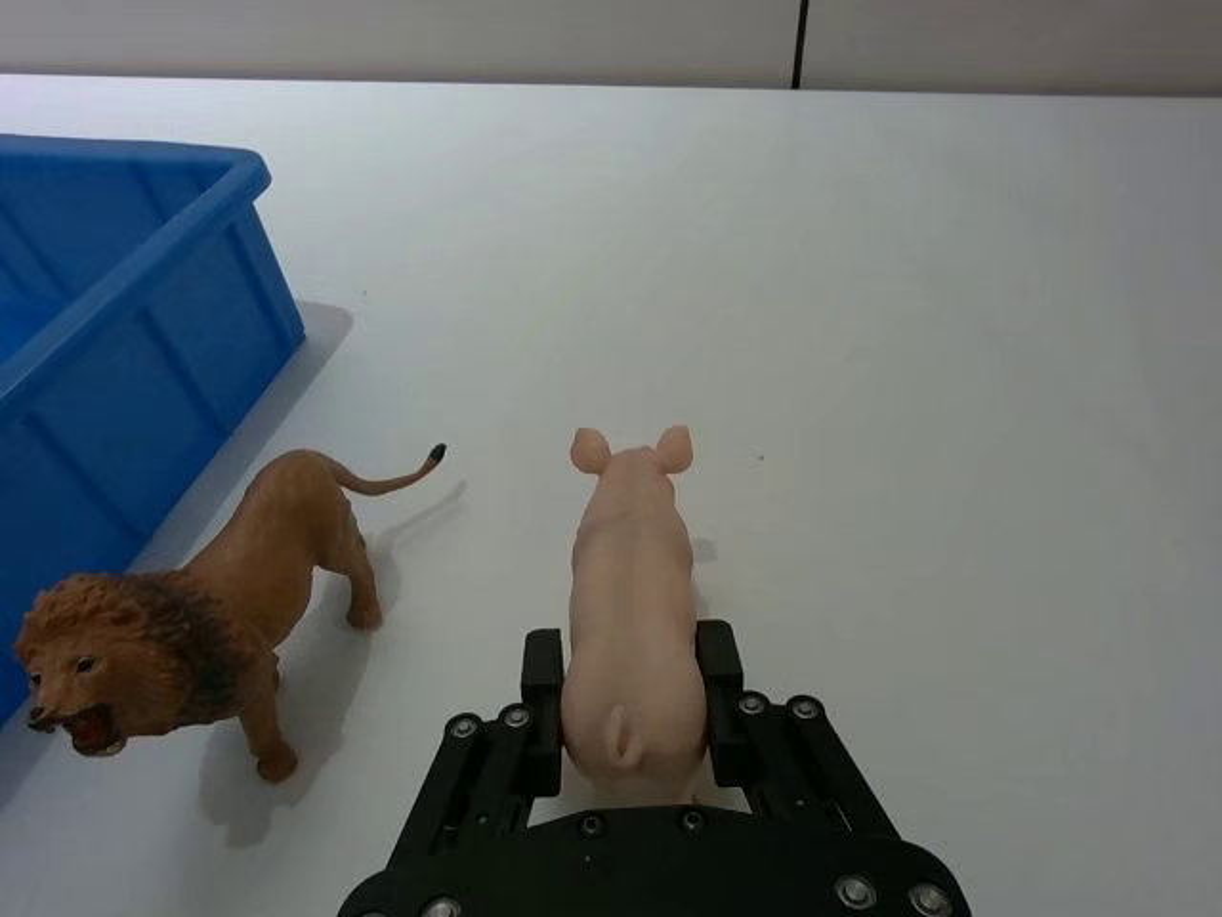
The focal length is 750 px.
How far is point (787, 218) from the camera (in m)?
0.339
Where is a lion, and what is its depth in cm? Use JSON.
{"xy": [231, 614], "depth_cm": 15.7}
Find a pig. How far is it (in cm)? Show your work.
Location: (631, 574)
Opposite edges: (633, 447), (633, 786)
Size in the image = 786 - 447 = 339 px
Physical size ≈ 7.8 cm
Distance from the camera = focal length · physical size / size in the image = 750 · 7.8 / 339 = 17.3 cm
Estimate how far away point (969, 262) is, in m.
0.308
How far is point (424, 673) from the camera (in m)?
0.201
